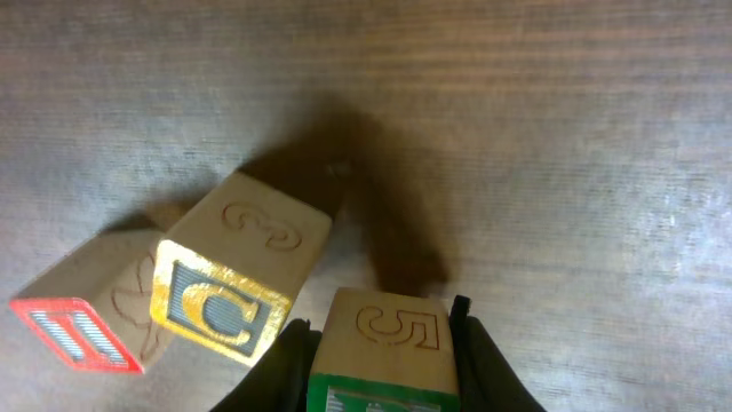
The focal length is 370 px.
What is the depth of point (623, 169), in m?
0.08
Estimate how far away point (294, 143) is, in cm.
9.0
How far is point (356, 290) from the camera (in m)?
0.09
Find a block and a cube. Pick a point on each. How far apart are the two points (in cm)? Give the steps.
Block: pixel (82, 304), depth ~ 9.3 cm
Cube: pixel (240, 250), depth ~ 8.1 cm
Gap in the image plane ~ 4.7 cm
Depth gap = 9.3 - 8.1 = 1.2 cm
Total distance = sqrt(gap in the image plane**2 + depth gap**2) = sqrt(4.7**2 + 1.2**2) = 4.9 cm
